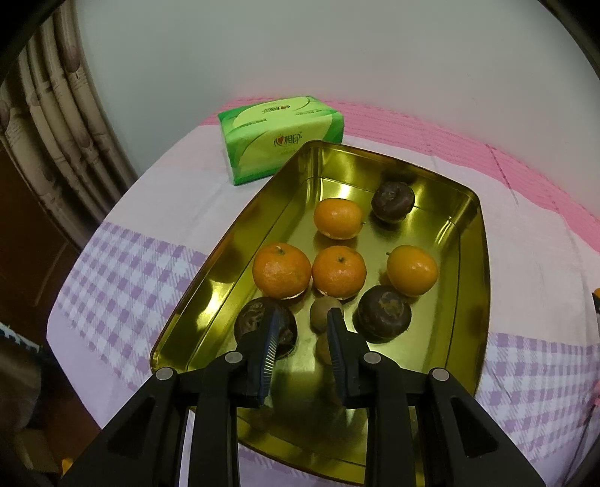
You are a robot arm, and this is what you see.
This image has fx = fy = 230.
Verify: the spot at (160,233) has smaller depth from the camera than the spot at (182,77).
Yes

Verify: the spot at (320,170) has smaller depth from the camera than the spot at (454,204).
No

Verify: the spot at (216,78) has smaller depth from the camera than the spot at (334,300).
No

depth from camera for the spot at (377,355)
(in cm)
Around 7.4 centimeters

